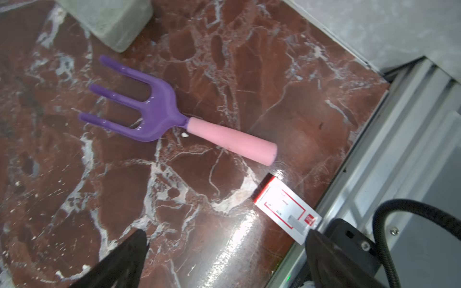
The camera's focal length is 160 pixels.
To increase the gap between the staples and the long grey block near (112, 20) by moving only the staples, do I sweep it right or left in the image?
right
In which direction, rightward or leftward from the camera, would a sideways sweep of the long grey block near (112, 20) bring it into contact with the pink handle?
rightward
